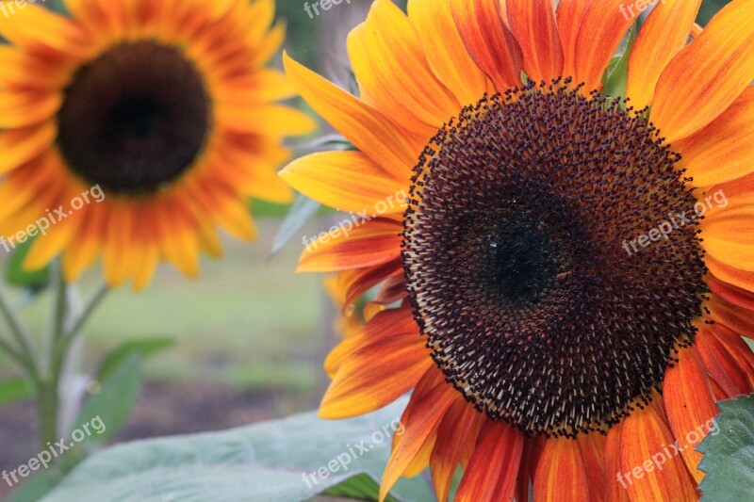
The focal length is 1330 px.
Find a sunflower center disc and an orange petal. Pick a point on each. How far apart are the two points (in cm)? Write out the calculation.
Sunflower center disc: pixel (550, 259), depth ≈ 42.2 cm
Orange petal: pixel (689, 406), depth ≈ 40.2 cm
Gap across the image ≈ 5.9 cm
Depth gap = 42.2 - 40.2 = 2.0 cm
Distance = √(gap across the image² + depth gap²) = √(5.9² + 2.0²) = 6.2 cm
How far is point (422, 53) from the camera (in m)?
0.45
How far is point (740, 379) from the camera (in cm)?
40.1
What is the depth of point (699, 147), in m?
0.41
